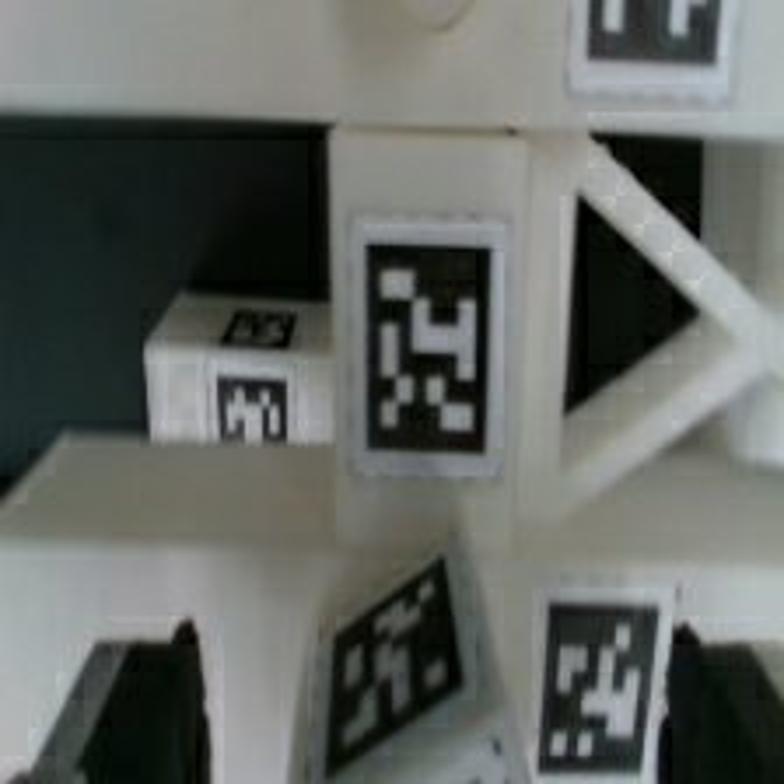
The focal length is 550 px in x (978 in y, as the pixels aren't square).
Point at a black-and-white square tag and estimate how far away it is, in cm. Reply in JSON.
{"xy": [428, 295], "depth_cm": 8.9}
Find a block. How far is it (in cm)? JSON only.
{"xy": [407, 691], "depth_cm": 7.6}
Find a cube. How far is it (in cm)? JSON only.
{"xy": [603, 649], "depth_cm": 9.9}
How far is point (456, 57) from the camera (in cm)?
8.3
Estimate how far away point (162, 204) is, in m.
0.181
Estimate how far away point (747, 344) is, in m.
0.100
